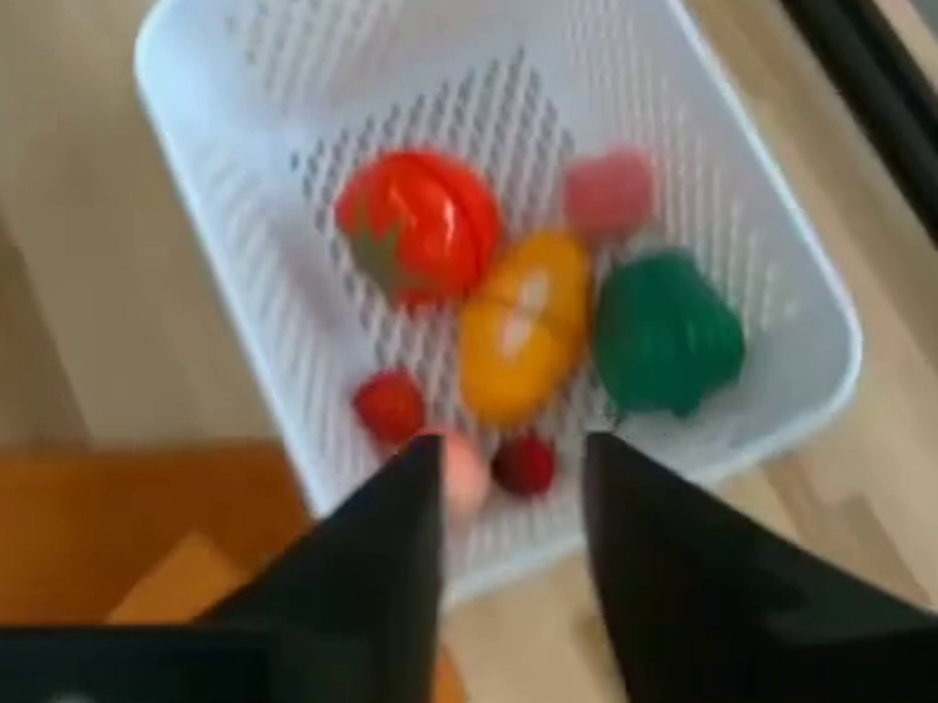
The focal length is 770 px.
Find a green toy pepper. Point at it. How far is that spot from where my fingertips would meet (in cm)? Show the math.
Where the fingertips would meet: at (527, 462), depth ~ 10.9 cm
Green toy pepper: at (669, 339), depth ~ 24.2 cm
Forward = object depth - fingertip depth = 24.2 - 10.9 = 13.3 cm
Right of the fingertips ~ 5.7 cm
Down from the fingertips ~ -1.6 cm
Straight-line distance = sqrt(forward**2 + right**2 + down**2) = sqrt(13.3**2 + 5.7**2 + (-1.6)**2) = 14.6 cm
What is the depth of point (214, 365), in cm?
29.6
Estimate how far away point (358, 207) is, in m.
0.25
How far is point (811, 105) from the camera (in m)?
0.29
